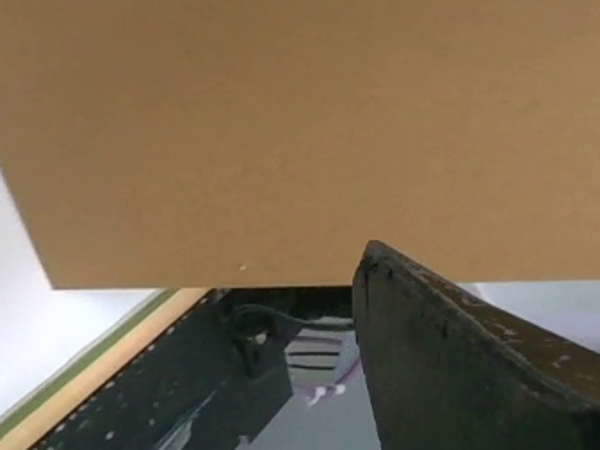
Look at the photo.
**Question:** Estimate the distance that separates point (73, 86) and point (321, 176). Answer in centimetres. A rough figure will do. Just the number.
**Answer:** 12

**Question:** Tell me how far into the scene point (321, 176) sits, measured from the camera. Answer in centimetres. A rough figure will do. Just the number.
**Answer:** 33

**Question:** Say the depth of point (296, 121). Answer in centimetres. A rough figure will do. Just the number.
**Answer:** 32

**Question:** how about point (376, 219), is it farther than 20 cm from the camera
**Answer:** yes

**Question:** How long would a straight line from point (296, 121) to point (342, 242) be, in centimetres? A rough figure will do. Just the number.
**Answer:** 6

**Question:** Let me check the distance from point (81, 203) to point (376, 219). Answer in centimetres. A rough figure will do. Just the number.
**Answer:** 14

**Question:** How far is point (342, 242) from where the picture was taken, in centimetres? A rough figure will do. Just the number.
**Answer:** 35

